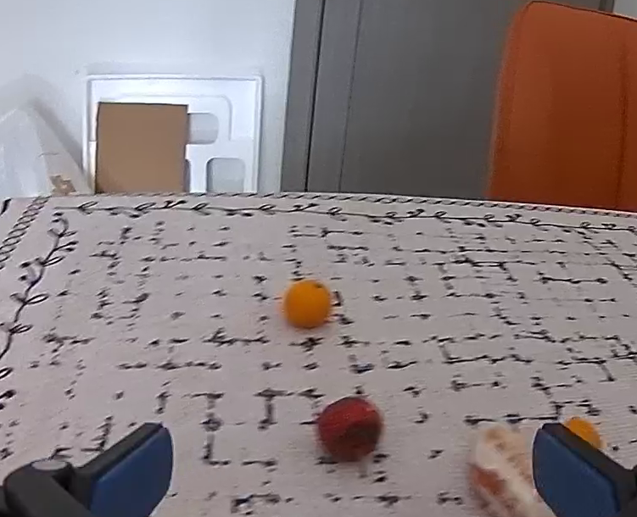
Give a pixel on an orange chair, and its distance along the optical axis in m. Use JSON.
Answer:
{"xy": [626, 115], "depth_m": 0.765}

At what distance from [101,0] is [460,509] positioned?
1573 mm

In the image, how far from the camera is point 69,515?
0.077 m

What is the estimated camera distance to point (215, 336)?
309mm

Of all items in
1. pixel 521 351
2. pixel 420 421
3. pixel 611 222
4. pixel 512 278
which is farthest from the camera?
pixel 611 222

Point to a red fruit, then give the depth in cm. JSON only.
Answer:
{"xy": [350, 429], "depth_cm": 23.3}

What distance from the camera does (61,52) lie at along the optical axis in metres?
1.507

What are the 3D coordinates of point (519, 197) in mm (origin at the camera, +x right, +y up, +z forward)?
(220, 69, 668)

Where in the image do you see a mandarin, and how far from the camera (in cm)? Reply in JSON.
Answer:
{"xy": [308, 303], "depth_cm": 31.8}

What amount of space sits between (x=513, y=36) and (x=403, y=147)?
1026mm

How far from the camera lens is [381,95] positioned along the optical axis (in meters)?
1.644

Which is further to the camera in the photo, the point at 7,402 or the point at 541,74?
the point at 541,74

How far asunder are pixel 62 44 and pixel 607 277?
152.0 cm

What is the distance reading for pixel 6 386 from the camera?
0.263m

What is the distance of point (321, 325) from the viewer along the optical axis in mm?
326

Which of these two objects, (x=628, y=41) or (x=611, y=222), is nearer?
(x=611, y=222)

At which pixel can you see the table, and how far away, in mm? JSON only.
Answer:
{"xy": [448, 259], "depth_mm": 400}

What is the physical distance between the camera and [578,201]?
0.736 metres

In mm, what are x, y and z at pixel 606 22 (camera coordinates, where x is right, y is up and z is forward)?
(385, 324, 749)

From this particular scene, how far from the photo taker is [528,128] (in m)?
0.659

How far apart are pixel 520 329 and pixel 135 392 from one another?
0.668 feet
